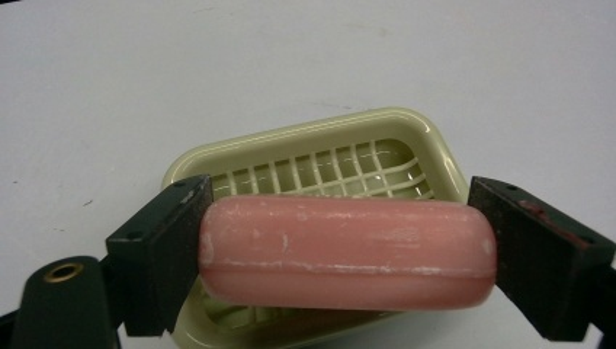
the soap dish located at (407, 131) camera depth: 5.7 inches
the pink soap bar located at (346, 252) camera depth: 2.9 inches
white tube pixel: white tube not visible
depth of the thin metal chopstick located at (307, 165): not in view
